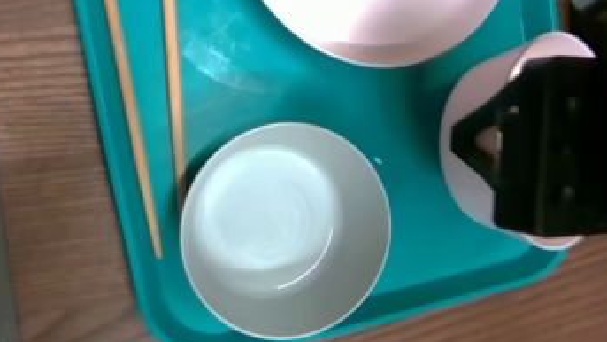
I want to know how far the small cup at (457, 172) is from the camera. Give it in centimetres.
30.5 cm.

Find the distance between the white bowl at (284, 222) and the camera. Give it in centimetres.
36.0 cm.

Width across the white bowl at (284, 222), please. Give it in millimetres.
120 mm.

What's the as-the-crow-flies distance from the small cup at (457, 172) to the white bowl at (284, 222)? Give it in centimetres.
10.7 cm.

